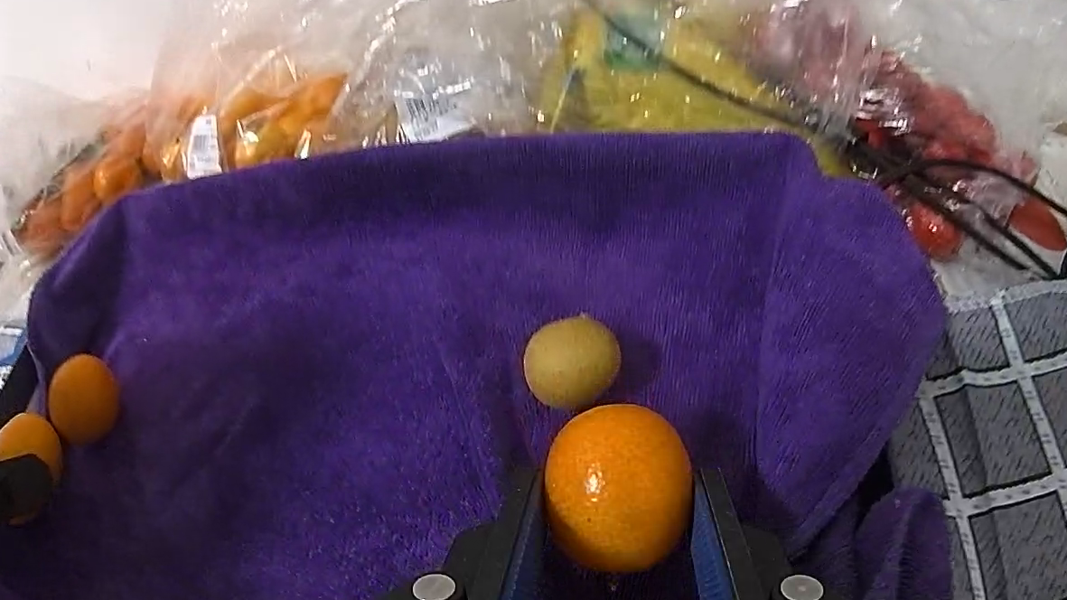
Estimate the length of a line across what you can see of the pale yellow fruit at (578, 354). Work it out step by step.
Actual size: about 2.6 cm
Edge pixels: (535, 398), (606, 327)
Size in pixels = sqrt((606 - 535)^2 + (398 - 327)^2) = 100 px
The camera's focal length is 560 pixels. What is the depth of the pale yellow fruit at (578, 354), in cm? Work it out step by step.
Depth = focal length * actual size / size in pixels = 560 * 2.6 / 100 = 14.6 cm
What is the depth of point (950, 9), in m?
0.20
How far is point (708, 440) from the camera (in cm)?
14.2
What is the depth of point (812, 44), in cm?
17.1
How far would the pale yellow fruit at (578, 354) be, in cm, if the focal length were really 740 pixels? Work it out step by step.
Depth = focal length * actual size / size in pixels = 740 * 2.6 / 100 = 19.2 cm
